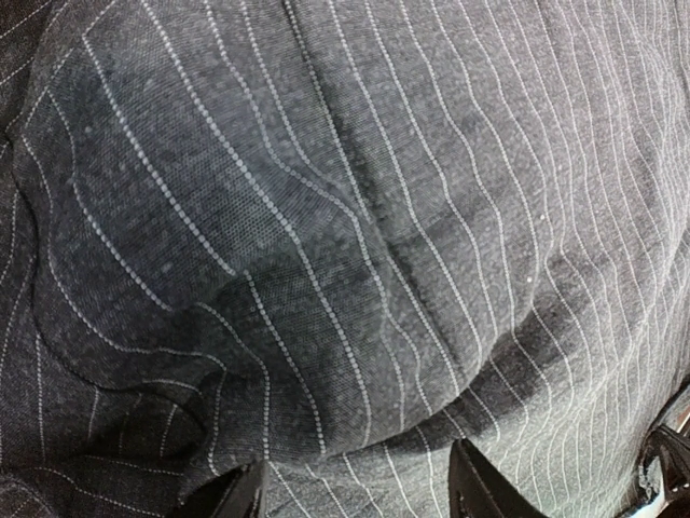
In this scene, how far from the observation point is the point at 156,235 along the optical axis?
0.226 ft

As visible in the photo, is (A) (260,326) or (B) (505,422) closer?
(A) (260,326)

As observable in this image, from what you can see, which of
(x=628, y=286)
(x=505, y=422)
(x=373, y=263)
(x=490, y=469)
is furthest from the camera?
(x=628, y=286)

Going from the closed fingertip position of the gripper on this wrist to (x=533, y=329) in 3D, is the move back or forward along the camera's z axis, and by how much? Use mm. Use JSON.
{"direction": "forward", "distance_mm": 31}

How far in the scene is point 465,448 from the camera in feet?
0.271

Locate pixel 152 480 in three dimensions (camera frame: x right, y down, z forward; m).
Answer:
(-0.056, 0.059, 0.079)

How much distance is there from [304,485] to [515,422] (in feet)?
0.267

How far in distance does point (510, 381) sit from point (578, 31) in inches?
5.63

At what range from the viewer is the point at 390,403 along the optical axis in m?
0.099

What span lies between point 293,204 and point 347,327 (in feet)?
0.111

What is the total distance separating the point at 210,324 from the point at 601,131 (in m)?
0.159

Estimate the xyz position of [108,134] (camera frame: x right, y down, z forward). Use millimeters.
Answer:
(-52, -29, 61)

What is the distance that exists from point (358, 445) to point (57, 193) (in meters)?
0.102

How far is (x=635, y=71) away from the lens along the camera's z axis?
124mm

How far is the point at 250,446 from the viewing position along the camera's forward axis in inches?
3.24

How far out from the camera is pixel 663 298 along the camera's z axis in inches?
6.88

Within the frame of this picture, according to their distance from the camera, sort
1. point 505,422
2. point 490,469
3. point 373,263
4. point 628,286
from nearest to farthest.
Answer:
point 490,469
point 373,263
point 505,422
point 628,286

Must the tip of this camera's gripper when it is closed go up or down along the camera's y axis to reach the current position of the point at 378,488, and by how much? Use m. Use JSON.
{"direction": "down", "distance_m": 0.022}

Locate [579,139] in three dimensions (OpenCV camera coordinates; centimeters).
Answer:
(8.6, -5.0, 11.5)

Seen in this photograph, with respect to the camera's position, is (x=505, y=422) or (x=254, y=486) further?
(x=505, y=422)

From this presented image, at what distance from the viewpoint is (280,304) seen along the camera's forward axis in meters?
0.087

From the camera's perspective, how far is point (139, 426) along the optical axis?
3.31 inches

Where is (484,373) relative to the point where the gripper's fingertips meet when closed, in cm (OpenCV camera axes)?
(4.6, -1.5, 2.9)

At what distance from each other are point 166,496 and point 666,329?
0.297m

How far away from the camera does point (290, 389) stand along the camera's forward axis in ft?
0.301

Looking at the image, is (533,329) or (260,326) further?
(533,329)

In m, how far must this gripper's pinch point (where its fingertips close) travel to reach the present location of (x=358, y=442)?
0.005
